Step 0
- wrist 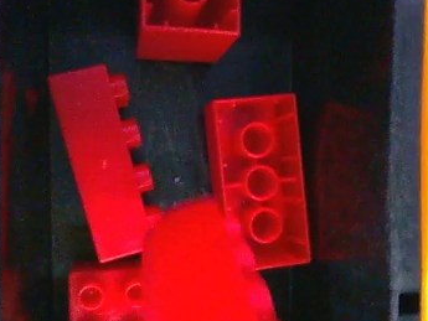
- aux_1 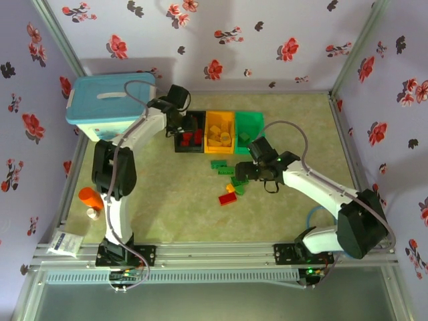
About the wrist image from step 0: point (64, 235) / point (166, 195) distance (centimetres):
4.3
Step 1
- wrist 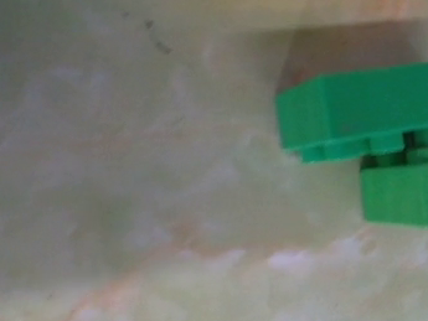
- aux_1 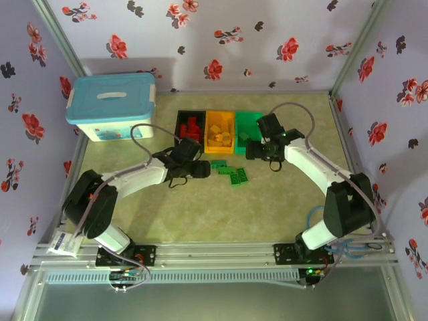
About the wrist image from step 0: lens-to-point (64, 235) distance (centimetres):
18.6
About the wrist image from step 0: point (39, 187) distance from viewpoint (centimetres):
16.4
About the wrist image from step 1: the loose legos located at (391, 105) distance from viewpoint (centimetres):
14.1
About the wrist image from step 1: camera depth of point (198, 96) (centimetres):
15.8
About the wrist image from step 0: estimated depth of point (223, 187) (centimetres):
18.0
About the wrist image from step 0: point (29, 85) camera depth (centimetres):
15.1
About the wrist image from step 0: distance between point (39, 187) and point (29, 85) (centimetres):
3.5
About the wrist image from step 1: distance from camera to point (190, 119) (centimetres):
15.7
